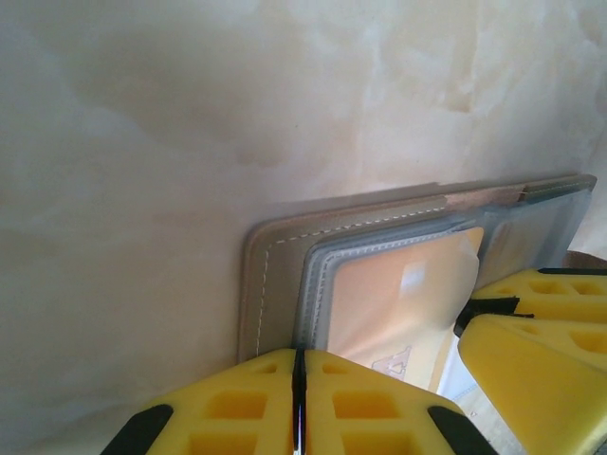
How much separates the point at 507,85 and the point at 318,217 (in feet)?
0.22

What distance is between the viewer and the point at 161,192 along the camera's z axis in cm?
6.0

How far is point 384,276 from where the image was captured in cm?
9.2

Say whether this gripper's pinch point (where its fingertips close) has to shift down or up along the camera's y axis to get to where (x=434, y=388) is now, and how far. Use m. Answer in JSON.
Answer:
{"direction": "down", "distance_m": 0.025}

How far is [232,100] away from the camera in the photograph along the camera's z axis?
2.37 inches

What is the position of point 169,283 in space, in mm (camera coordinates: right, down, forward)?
(-23, 10, 68)

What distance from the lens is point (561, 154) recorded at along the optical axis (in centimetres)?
13.6

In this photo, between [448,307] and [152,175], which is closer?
[152,175]

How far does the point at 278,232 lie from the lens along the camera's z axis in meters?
0.07

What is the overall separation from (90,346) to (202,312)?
0.80 inches

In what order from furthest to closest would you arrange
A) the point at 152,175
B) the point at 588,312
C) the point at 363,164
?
the point at 588,312 > the point at 363,164 > the point at 152,175

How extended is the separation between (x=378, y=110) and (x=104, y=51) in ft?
0.17

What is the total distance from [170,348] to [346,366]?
1.44 inches

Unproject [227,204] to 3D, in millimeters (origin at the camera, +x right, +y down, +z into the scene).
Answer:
(-13, -5, 68)

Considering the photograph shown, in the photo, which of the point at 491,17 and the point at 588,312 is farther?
the point at 588,312

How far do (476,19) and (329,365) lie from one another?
0.08 meters

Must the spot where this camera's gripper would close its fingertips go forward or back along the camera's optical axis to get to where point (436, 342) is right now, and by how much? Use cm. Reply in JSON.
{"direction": "forward", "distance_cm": 2.8}

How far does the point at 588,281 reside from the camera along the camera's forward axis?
0.12m

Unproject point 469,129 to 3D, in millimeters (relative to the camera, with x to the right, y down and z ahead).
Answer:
(46, -27, 98)

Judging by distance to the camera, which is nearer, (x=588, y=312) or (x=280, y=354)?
(x=280, y=354)

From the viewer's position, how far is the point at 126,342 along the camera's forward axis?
6.8cm

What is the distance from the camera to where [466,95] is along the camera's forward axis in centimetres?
9.2

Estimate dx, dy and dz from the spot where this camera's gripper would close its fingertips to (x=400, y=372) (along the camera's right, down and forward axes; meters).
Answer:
(0.032, 0.010, 0.023)

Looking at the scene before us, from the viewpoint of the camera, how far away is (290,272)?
7.8cm

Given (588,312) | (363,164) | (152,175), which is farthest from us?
(588,312)

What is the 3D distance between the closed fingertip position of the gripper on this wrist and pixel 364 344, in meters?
0.02

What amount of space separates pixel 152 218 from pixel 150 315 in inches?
0.77
